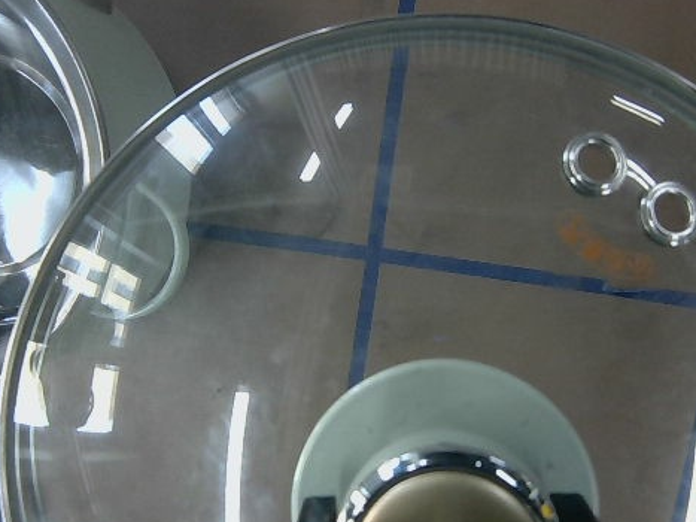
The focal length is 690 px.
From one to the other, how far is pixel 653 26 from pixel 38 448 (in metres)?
0.40

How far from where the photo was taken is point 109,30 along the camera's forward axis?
0.36m

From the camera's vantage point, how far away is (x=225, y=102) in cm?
20.1

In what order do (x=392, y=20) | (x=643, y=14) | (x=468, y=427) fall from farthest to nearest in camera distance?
(x=643, y=14) → (x=392, y=20) → (x=468, y=427)

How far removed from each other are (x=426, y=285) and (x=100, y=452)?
251 mm

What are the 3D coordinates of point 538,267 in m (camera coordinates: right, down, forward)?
(0.120, 0.004, 0.425)

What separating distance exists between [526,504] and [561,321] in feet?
1.06

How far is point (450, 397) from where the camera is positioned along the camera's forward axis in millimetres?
155

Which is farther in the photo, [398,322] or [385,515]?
[398,322]

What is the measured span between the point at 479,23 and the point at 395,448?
0.12 metres

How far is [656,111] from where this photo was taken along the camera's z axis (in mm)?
193

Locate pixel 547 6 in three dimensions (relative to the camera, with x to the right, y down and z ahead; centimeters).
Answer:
(12.4, -15.8, 42.2)

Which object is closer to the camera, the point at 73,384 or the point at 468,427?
the point at 468,427

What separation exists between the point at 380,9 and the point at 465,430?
34.2 centimetres

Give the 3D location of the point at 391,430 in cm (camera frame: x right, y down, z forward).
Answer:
(1.0, 3.8, 15.3)

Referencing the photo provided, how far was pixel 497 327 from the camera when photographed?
1.443 feet

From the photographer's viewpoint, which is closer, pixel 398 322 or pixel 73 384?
pixel 73 384

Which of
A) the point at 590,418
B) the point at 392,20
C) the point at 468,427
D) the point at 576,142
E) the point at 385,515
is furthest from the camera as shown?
the point at 590,418

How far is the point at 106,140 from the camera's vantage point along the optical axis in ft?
1.08

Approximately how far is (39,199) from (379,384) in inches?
13.48

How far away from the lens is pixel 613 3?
0.42m

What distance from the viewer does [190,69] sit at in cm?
45.1

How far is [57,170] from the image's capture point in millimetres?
428
